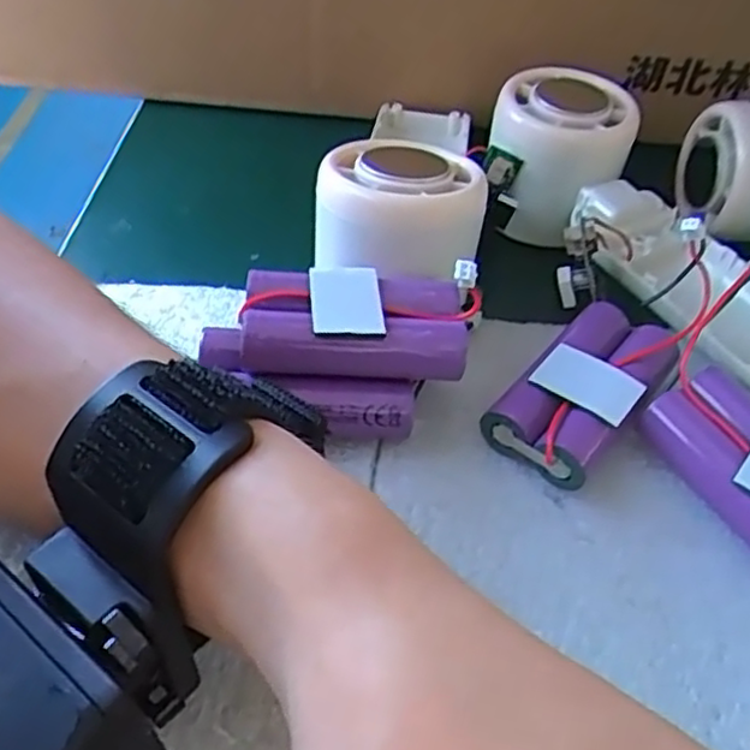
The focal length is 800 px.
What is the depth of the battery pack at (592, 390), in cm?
25.4
